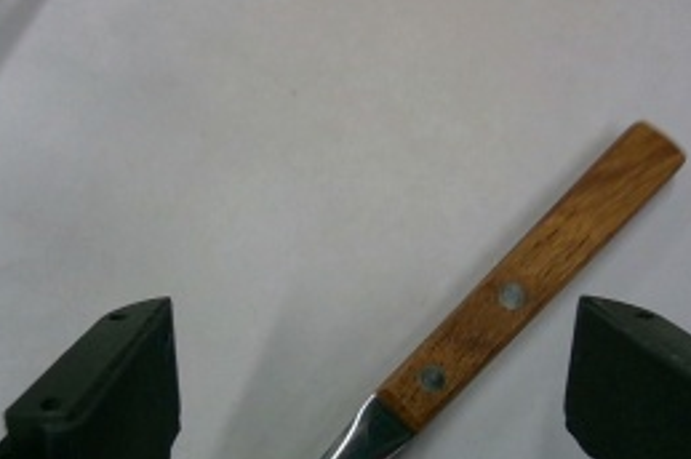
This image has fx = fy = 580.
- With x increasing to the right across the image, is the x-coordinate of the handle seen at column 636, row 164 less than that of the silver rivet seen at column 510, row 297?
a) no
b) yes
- a)
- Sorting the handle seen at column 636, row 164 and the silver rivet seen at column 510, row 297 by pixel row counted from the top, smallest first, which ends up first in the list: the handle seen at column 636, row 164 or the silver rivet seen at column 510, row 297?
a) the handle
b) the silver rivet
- a)
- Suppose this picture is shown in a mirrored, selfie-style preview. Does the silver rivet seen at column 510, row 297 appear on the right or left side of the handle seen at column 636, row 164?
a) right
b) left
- a)
